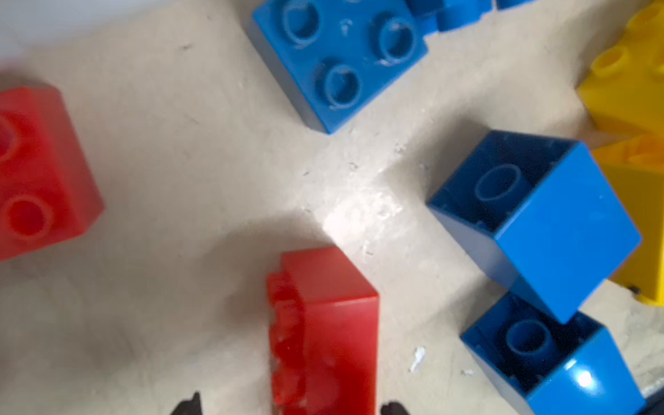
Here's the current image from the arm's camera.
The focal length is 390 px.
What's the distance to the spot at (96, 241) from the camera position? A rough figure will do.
Estimated at 10 cm.

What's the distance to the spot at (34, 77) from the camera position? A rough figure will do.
Estimated at 9 cm.

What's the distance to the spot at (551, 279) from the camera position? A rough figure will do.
Estimated at 11 cm.

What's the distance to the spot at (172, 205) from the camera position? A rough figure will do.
Estimated at 11 cm.

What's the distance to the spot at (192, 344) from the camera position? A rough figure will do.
Estimated at 12 cm.

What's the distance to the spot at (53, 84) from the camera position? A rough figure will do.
Estimated at 9 cm.

